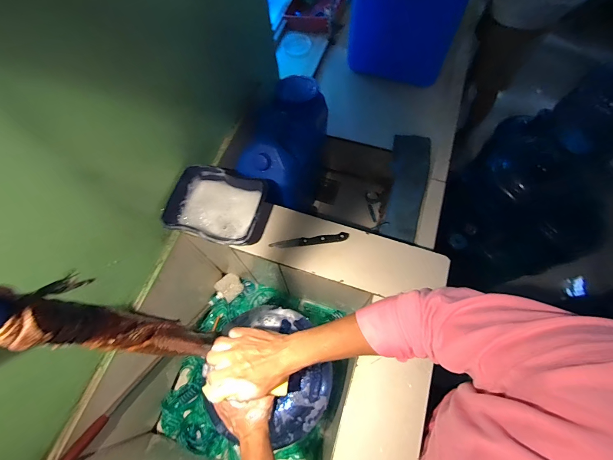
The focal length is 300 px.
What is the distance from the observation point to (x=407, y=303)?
1.367 ft

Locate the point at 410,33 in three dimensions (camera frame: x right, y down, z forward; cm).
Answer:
(32.9, -62.5, 96.4)

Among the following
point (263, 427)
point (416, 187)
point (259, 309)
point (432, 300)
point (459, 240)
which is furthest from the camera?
point (459, 240)

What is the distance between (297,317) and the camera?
63.3 cm

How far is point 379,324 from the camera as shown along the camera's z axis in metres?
0.419

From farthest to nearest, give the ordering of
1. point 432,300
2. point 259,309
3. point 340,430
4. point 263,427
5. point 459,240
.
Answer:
point 459,240 > point 259,309 > point 340,430 > point 263,427 > point 432,300

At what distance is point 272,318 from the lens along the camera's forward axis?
2.033 feet

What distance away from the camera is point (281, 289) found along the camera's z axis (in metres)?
1.025

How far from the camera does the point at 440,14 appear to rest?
892 millimetres

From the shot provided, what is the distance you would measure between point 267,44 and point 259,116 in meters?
0.208

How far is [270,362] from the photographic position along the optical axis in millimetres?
443

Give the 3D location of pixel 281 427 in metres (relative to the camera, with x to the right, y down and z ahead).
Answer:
(-0.044, 0.352, 0.541)

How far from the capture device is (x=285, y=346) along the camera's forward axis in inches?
18.01

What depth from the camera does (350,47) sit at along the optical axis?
109.4cm

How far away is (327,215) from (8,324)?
3.420ft

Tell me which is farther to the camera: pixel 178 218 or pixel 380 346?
pixel 178 218

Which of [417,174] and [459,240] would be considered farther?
[459,240]

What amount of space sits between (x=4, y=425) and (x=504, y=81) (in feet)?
7.174

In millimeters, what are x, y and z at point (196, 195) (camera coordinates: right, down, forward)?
(-257, -81, 708)

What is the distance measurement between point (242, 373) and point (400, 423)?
1.086ft

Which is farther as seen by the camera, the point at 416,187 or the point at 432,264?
the point at 416,187

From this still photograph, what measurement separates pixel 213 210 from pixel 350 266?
33.6cm

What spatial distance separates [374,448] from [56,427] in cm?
61.3
